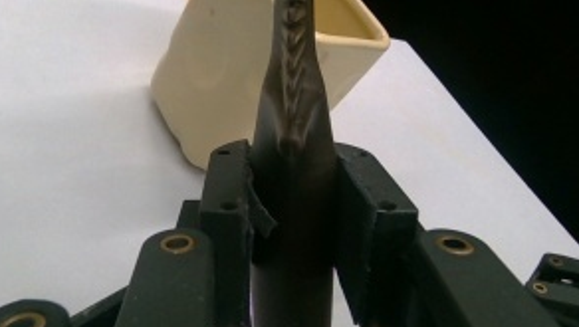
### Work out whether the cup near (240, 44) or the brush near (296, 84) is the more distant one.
the cup

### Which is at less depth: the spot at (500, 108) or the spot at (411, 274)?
the spot at (411, 274)

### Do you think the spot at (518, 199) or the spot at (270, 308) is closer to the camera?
the spot at (270, 308)

